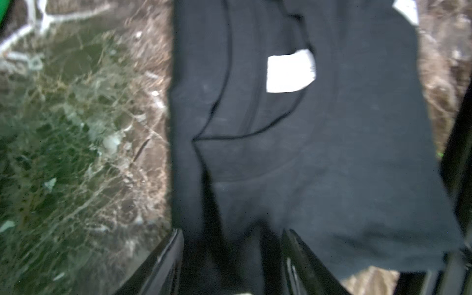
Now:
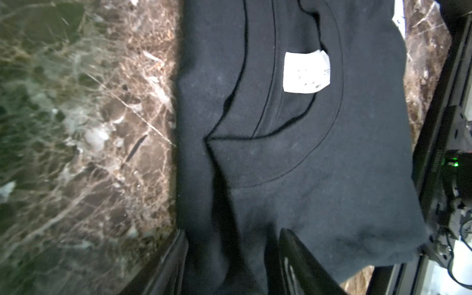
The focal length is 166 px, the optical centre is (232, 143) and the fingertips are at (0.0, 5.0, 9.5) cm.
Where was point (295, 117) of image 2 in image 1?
[282, 115]
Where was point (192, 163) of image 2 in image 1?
[182, 161]
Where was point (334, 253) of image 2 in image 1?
[331, 250]
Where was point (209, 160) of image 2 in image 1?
[198, 158]
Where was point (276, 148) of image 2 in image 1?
[261, 145]
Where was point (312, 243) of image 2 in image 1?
[306, 237]
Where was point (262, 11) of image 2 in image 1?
[245, 23]
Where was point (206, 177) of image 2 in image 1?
[195, 173]
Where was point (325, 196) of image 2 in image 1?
[321, 192]
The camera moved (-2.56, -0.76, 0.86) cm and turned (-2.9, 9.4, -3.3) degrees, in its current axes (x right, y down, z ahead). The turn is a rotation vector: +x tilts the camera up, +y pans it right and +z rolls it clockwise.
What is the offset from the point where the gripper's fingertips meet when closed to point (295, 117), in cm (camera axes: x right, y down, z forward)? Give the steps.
Same point in image 1: (282, 115)
Lens distortion: small
With the camera's turn undone = (282, 115) rotated by (2.9, -9.4, 3.3) degrees = (255, 110)
Parallax in x = 255 - 295 = -40 px
Pixels from centre = 255 - 232 = 23 px
Depth = (focal length * move right - pixels from centre * move ahead) / parallax = (166 * (-2.56) - 23 * 0.86) / (-40) = (-424.96 - 19.78) / (-40) = -444.74 / (-40) = 11.1 cm
Right of the camera = (x - centre x) * depth / focal length = (295 - 232) * 11.1 / 166 = 4.2 cm
Down from the camera = (y - centre y) * depth / focal length = (117 - 143) * 11.1 / 166 = -1.7 cm
From the fingertips = (right, down, depth) - fingertips = (4.2, -1.7, 11.1) - (0.0, 5.0, 9.5) = (4.2, -6.7, 1.6) cm
Between the fingers? no
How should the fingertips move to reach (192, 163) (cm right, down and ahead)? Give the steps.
Same point in image 1: (182, 161)
Lens distortion: small
With the camera's turn undone = (182, 161) rotated by (2.9, -9.4, 3.3) degrees = (150, 150)
Parallax in x = 150 - 192 = -42 px
Pixels from centre = 150 - 232 = -82 px
Depth = (focal length * move right - pixels from centre * move ahead) / parallax = (166 * (-2.56) - (-82) * 0.86) / (-42) = (-424.96 - (-70.52)) / (-42) = -354.44 / (-42) = 8.4 cm
Right of the camera = (x - centre x) * depth / focal length = (192 - 232) * 8.4 / 166 = -2.0 cm
Down from the camera = (y - centre y) * depth / focal length = (163 - 143) * 8.4 / 166 = 1.0 cm
From the fingertips = (right, down, depth) - fingertips = (-2.0, 1.0, 8.4) - (0.0, 5.0, 9.5) = (-2.0, -4.0, -1.1) cm
Between the fingers? no
